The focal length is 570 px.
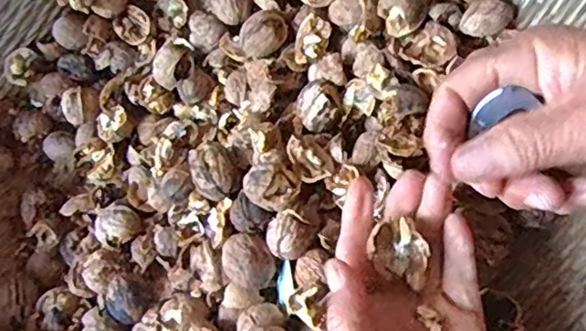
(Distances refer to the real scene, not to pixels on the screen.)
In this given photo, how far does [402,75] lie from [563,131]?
156 mm

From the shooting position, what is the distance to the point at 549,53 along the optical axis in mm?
222

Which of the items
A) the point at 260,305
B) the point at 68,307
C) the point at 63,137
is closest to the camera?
the point at 260,305

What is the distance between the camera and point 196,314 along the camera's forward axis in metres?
0.373

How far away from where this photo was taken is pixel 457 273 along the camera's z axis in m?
0.278

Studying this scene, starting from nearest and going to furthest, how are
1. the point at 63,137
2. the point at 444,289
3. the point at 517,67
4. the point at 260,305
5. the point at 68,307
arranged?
1. the point at 517,67
2. the point at 444,289
3. the point at 260,305
4. the point at 68,307
5. the point at 63,137

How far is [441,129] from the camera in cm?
24.1

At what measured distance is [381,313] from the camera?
0.908ft

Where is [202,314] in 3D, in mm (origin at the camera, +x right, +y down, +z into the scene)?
(-60, 98, 375)

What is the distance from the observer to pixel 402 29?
13.88 inches

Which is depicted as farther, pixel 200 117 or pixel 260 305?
pixel 200 117

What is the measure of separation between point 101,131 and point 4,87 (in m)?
0.104

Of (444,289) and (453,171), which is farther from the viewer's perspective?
(444,289)

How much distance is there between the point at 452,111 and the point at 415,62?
0.400 ft

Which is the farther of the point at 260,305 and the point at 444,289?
the point at 260,305

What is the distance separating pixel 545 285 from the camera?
1.057ft

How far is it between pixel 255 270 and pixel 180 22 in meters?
0.233

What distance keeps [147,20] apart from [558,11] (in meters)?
0.306

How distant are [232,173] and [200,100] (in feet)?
0.288

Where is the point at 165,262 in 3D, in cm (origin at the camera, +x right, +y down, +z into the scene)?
(-9.1, 7.0, 40.8)

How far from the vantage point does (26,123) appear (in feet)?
1.582

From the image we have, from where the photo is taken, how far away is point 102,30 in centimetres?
47.2

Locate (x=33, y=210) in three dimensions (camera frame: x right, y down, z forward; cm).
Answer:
(-21.3, 3.7, 46.6)
